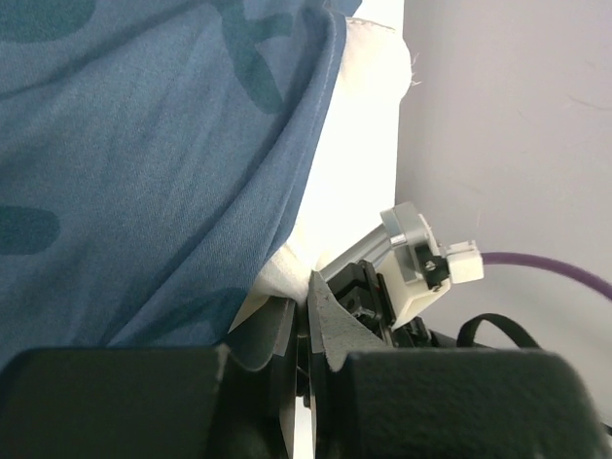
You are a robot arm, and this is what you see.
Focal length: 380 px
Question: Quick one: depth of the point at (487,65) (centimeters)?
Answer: 57.9 centimeters

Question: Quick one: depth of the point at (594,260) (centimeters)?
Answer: 57.8 centimeters

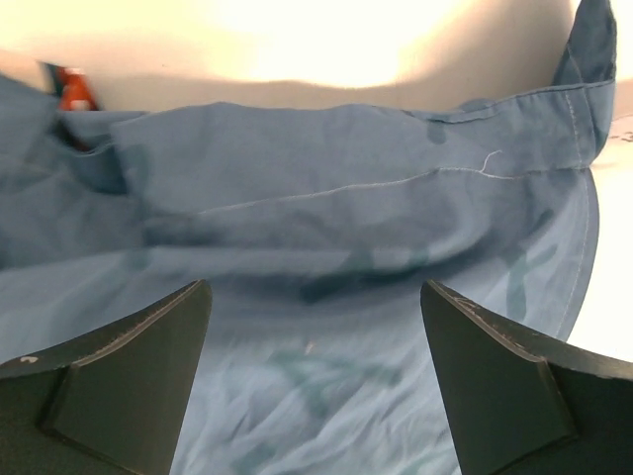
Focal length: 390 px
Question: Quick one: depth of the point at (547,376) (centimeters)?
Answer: 6.7 centimeters

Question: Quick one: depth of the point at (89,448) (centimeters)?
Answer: 7.3 centimeters

